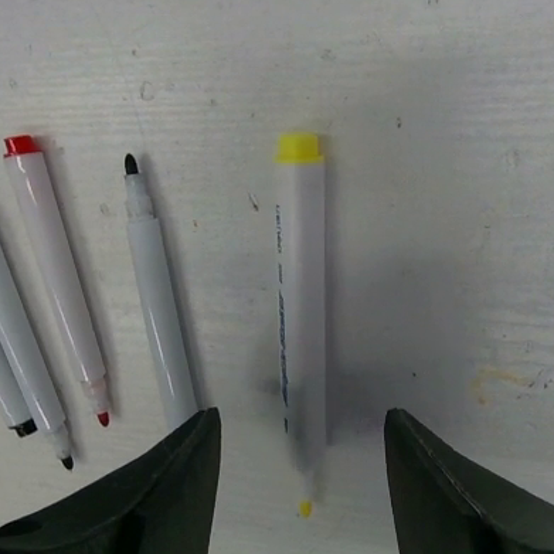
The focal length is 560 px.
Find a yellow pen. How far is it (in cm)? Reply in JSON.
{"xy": [301, 296], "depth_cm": 14.7}
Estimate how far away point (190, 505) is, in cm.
11.5
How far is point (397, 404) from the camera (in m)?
0.16
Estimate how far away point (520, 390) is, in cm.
15.2
